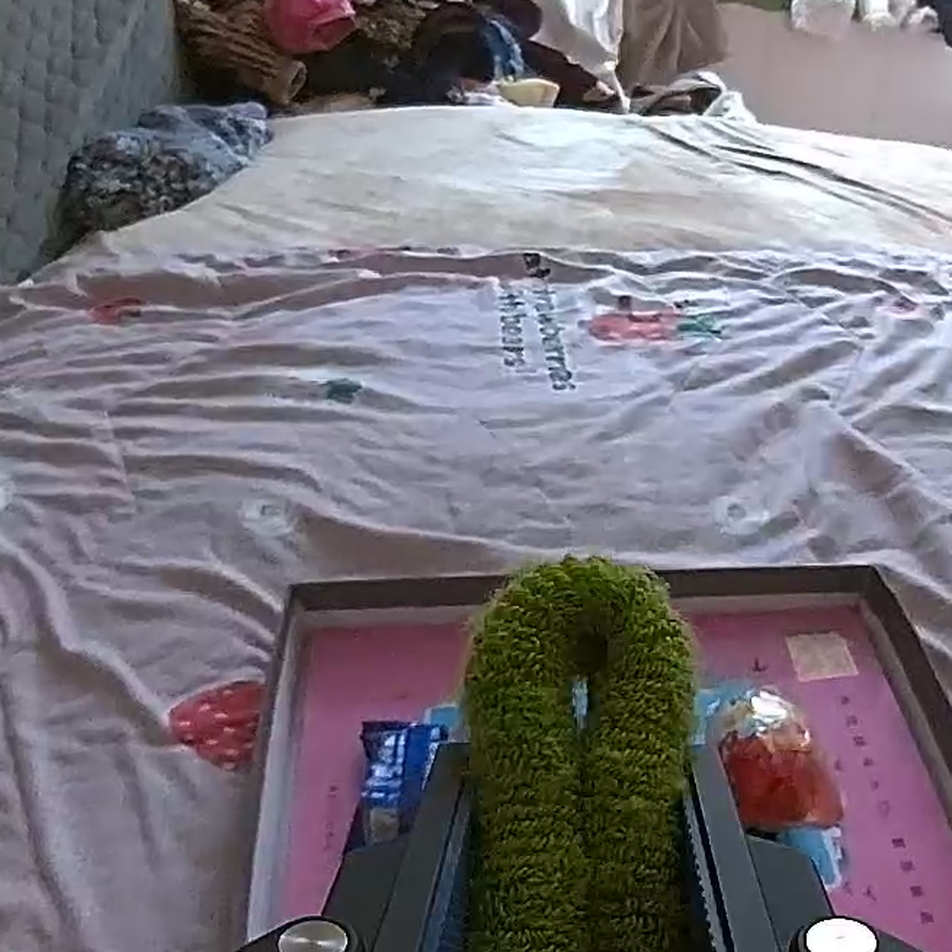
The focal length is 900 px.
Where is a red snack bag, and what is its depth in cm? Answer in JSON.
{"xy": [773, 765], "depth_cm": 33.7}
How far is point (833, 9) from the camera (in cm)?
232.5
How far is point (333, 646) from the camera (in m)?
0.432
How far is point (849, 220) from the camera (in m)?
1.059
